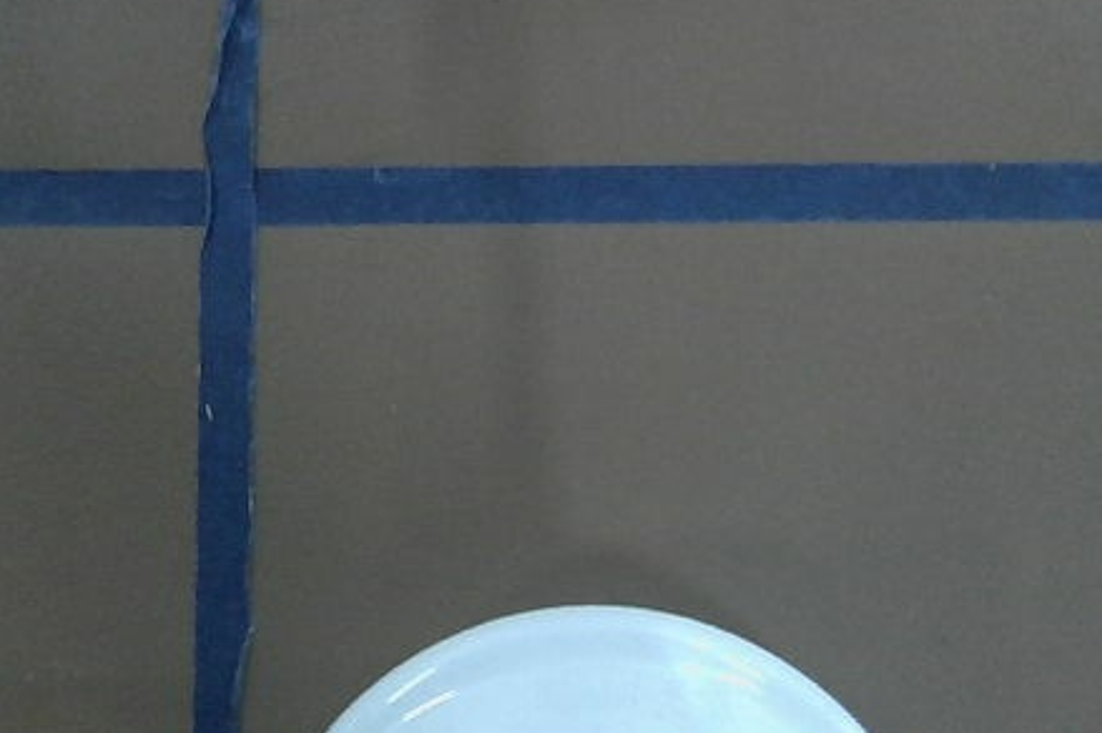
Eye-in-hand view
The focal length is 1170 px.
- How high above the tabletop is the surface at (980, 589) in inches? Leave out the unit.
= 0.0
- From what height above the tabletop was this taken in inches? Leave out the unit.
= 7.6
